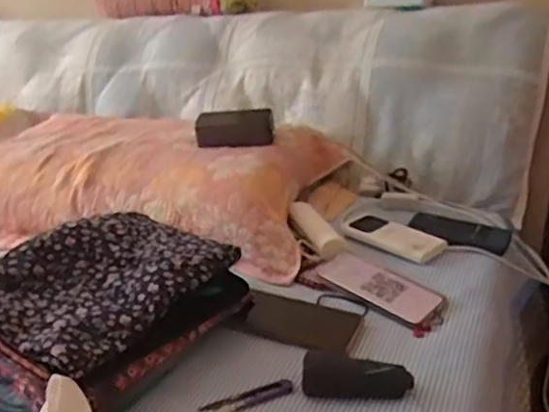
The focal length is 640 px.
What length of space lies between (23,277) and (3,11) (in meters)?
1.682

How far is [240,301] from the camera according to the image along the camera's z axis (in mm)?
764

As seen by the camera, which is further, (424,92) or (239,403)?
(424,92)

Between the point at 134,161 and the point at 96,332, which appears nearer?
the point at 96,332

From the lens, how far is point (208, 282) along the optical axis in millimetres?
719

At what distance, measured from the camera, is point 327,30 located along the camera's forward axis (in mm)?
1187

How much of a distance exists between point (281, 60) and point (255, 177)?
35.9 cm

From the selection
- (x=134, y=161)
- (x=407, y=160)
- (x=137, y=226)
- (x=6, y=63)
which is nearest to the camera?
(x=137, y=226)

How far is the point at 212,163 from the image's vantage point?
1.015 meters

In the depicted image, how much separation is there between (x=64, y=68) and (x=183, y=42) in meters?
0.283

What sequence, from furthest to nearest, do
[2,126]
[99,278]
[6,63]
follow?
[6,63] > [2,126] > [99,278]

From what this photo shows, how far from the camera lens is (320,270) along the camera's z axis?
88.0 centimetres

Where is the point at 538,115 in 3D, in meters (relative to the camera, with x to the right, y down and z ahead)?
(0.460, -0.157, 1.159)

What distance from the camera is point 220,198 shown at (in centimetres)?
92.7

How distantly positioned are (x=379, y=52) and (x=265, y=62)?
0.720 ft

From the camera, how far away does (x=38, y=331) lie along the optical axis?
61.2 centimetres

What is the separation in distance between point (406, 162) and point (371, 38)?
0.774 feet

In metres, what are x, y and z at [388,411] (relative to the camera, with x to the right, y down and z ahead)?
(0.114, 0.206, 0.646)

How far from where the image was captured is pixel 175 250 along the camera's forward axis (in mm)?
744

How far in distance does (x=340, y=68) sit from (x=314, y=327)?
0.582 m

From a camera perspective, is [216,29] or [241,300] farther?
[216,29]

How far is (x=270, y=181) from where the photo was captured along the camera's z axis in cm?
98.6

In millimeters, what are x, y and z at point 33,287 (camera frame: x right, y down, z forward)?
(-264, 89, 678)
